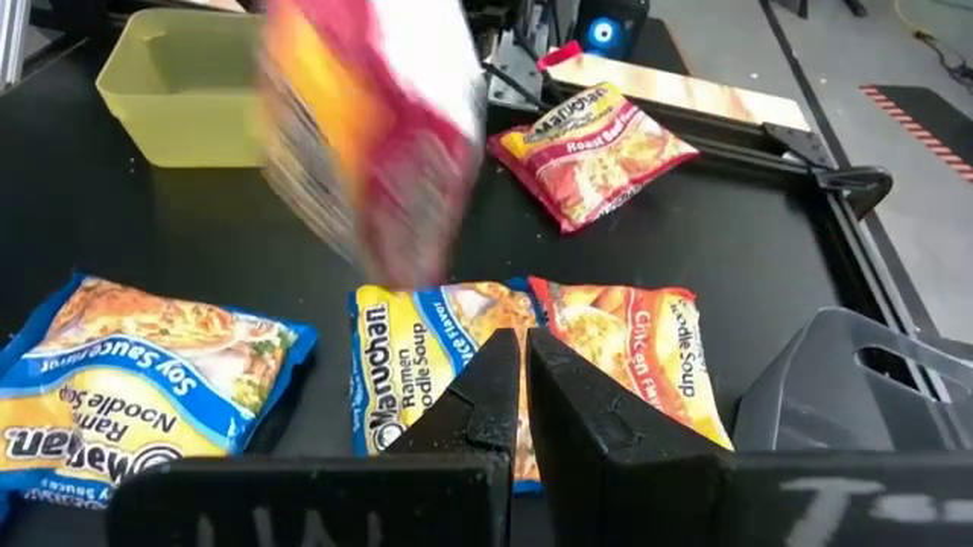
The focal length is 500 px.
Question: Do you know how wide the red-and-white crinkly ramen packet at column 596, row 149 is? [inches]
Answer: 4.8

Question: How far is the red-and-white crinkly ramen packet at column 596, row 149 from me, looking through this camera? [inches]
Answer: 16.2

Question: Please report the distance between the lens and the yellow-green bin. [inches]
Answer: 16.7

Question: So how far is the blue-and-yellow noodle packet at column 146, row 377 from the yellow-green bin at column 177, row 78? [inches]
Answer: 12.0

